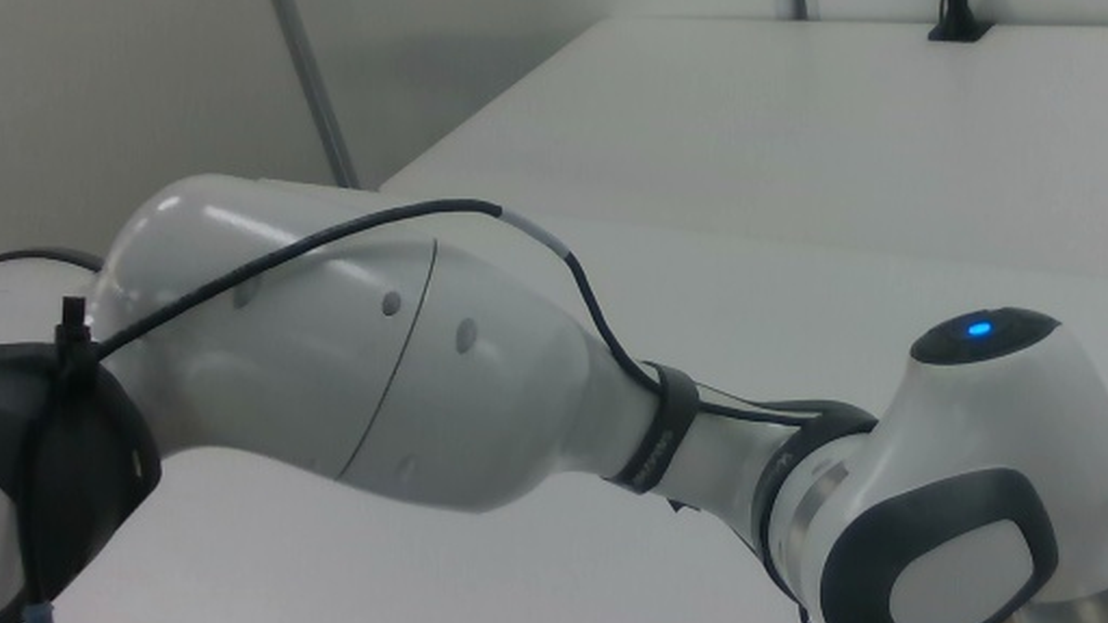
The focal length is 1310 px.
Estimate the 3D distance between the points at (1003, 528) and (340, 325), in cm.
29.8
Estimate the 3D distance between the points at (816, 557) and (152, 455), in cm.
28.6
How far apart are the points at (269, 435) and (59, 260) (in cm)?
14.7
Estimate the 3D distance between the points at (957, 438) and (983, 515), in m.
0.037
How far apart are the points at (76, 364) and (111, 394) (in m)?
0.016
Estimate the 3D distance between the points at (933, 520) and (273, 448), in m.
0.281
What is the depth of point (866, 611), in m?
0.582
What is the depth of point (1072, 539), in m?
0.611
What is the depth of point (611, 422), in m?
0.641
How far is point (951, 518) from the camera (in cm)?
57.9
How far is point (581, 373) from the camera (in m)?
0.552
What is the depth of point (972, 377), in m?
0.591
